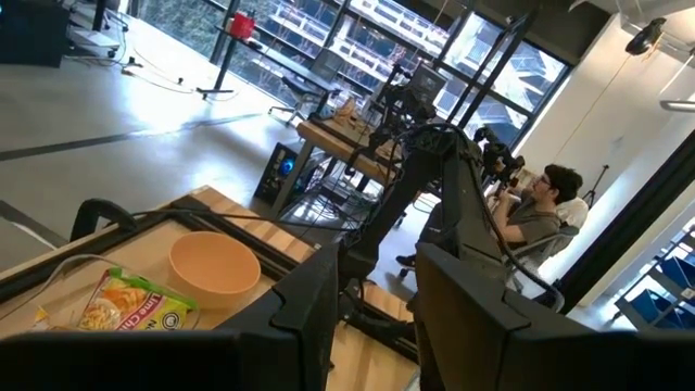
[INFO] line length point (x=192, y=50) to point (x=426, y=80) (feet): 10.8
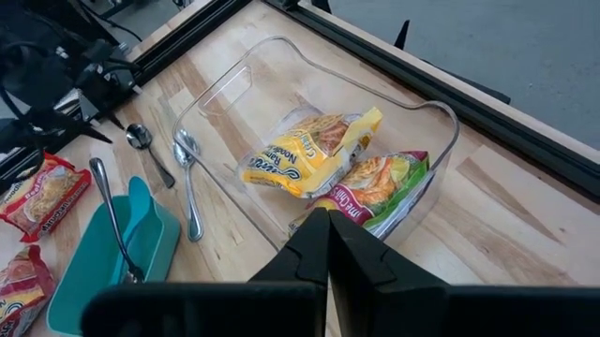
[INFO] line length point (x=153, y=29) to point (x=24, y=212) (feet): 9.1
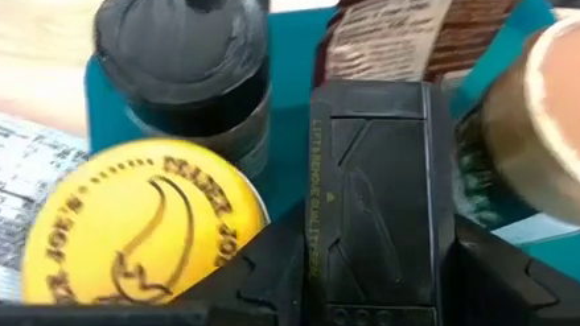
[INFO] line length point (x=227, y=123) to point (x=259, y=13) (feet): 0.1
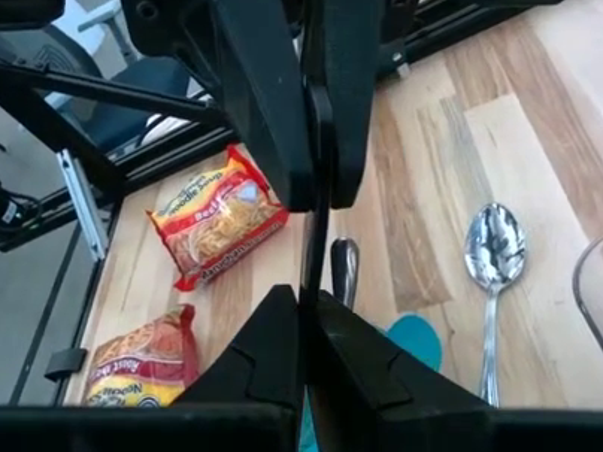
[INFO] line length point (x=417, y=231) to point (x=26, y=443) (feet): 1.3
